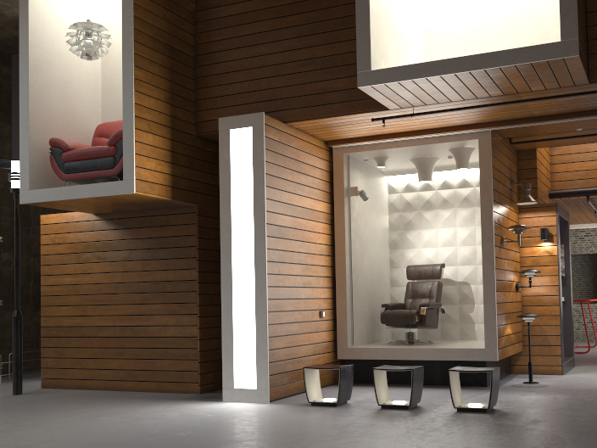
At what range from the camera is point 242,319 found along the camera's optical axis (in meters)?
8.02

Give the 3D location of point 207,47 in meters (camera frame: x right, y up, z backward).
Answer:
(-1.08, 2.08, -9.10)

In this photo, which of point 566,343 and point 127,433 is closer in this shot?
point 127,433

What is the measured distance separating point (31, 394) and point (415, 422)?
5.17 meters

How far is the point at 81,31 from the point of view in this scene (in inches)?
345

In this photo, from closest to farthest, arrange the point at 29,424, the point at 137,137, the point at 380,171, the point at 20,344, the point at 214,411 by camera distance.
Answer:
the point at 29,424, the point at 214,411, the point at 137,137, the point at 20,344, the point at 380,171

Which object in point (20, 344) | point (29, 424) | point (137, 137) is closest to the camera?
point (29, 424)

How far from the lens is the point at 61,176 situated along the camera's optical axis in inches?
340

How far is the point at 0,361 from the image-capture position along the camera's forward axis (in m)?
10.6

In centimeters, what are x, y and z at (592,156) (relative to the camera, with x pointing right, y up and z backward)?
(441, 101, -1119)

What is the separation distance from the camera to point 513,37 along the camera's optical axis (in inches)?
325

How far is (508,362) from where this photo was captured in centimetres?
993

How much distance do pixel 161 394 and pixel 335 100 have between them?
12.9 ft

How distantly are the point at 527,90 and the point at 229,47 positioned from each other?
139 inches

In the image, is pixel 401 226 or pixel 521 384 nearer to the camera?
pixel 521 384

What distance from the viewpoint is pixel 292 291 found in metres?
8.44

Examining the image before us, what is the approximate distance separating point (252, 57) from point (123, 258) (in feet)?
9.58

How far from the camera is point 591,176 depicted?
36.6ft

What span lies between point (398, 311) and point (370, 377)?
3.15 ft

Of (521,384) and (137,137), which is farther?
(521,384)

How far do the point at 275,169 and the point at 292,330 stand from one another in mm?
1806

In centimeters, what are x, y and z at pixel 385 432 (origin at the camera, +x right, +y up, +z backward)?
(69, -166, -588)

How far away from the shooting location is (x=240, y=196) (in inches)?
321
